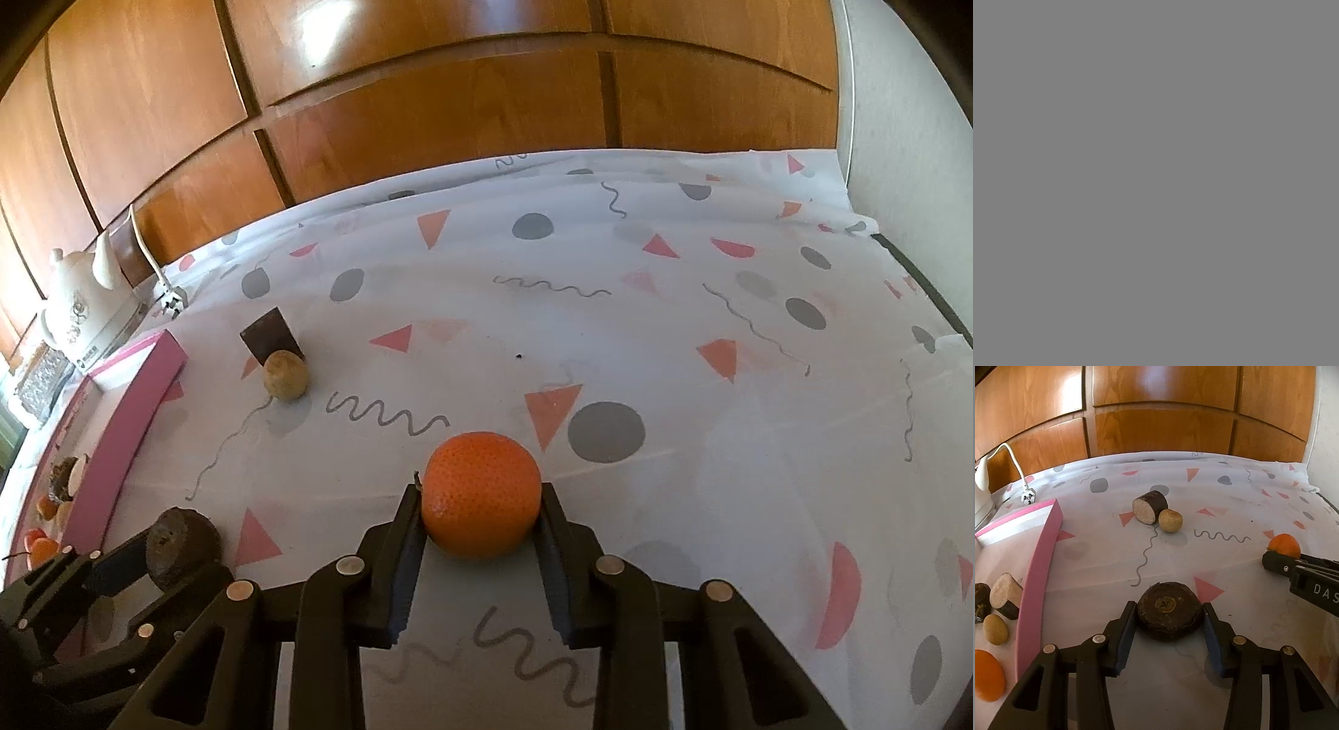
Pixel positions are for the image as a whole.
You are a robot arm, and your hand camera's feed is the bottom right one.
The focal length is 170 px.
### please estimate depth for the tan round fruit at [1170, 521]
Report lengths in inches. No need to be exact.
7 inches.

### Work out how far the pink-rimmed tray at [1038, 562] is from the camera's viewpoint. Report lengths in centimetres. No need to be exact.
12 centimetres.

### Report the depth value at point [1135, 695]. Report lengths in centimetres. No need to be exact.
7 centimetres.

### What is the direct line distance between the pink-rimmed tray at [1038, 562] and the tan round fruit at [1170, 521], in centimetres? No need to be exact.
13 centimetres.

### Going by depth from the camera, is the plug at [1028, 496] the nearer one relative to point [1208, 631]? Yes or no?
No.

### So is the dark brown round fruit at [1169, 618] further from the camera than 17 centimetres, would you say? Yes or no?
No.

